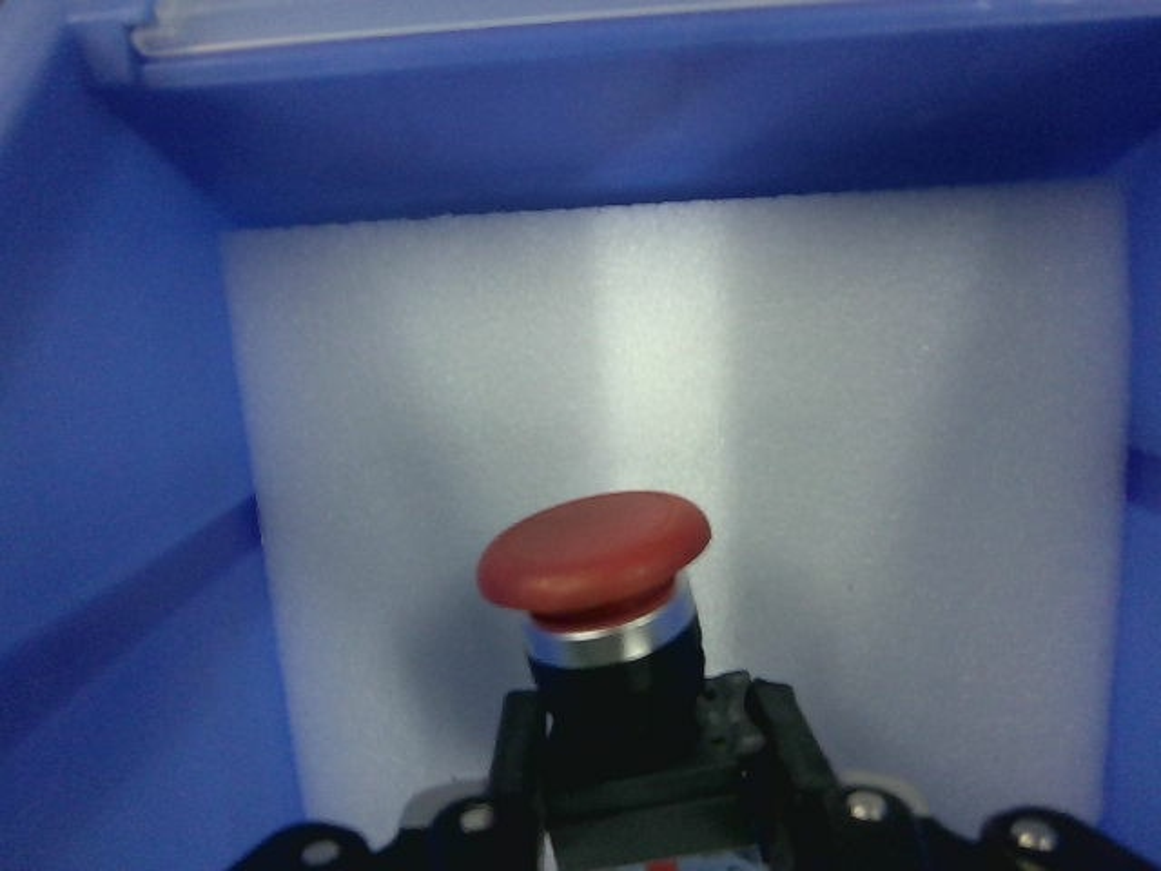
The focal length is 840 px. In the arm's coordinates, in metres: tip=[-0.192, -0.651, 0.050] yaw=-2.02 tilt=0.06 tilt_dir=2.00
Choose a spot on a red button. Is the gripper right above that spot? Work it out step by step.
Red button: at (594, 561)
Spot straight below the gripper: (648, 745)
Gap right in the image ≈ -0.009 m
Gap up in the image ≈ 0.041 m
Image right, in the arm's axes = (cos(yaw), sin(yaw)) = (cos(-2.02), sin(-2.02)) = (-0.434, -0.901)
Image up, in the arm's axes = (-sin(yaw), cos(yaw)) = (0.901, -0.434)
Move = gap right * image right + gap up * image up = -0.009 * (-0.434, -0.901) + 0.041 * (0.901, -0.434) = (0.041, -0.010) m
New position = tip + move = (-0.192, -0.651) + (0.041, -0.010) = (-0.151, -0.661) m
Length of the move = sqrt(0.041^2 + (-0.010)^2) = 0.042 m
Lined up (within 0.02 m)? 0.042 >= 0.02, so no
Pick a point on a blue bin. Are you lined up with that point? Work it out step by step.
Blue bin: at (147, 757)
Spot straight below the gripper: (648, 745)
Gap right in the image ≈ -0.083 m
Gap up in the image ≈ 0.010 m
Image right, in the arm's axes = (cos(yaw), sin(yaw)) = (cos(-2.02), sin(-2.02)) = (-0.434, -0.901)
Image up, in the arm's axes = (-sin(yaw), cos(yaw)) = (0.901, -0.434)
Move = gap right * image right + gap up * image up = -0.083 * (-0.434, -0.901) + 0.010 * (0.901, -0.434) = (0.045, 0.070) m
New position = tip + move = (-0.192, -0.651) + (0.045, 0.070) = (-0.147, -0.581) m
Length of the move = sqrt(0.045^2 + 0.070^2) = 0.083 m
Lined up (within 0.02 m)? 0.083 >= 0.02, so no
